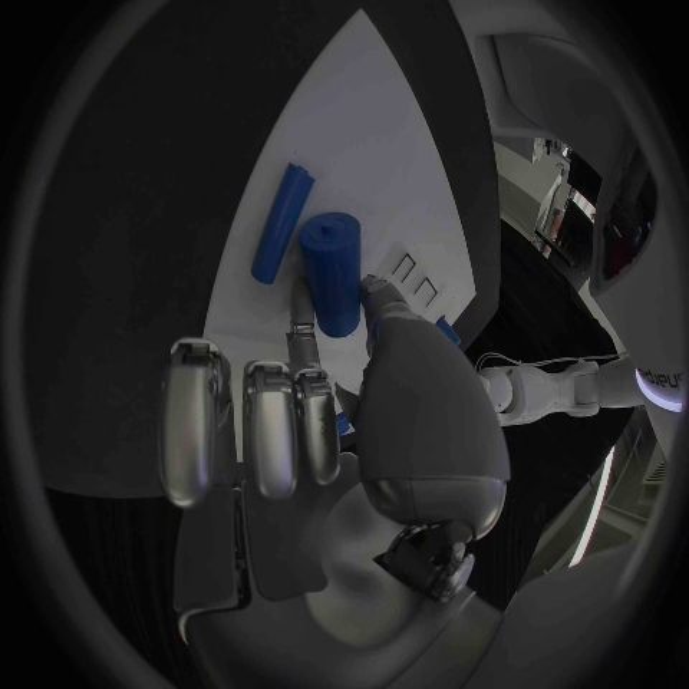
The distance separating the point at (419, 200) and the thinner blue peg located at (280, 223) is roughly 11.4 centimetres.
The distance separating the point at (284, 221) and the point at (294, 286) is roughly 4.5 centimetres.
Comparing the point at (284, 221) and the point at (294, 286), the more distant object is the point at (294, 286).
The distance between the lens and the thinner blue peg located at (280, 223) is 8.2 centimetres.
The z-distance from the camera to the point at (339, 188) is 10.0 centimetres.
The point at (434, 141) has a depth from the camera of 10.4 centimetres.
